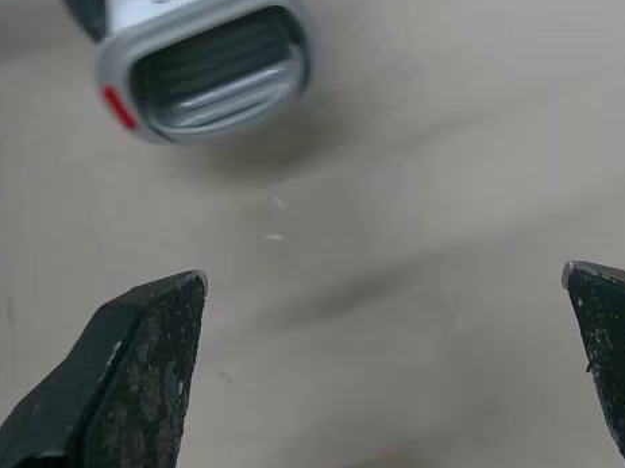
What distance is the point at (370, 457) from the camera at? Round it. About 0.17 m from the camera.
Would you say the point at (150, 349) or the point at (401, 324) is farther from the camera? The point at (401, 324) is farther.
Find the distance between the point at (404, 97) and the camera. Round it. Roughly 0.26 m from the viewpoint.
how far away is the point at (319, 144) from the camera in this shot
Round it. 0.24 m.
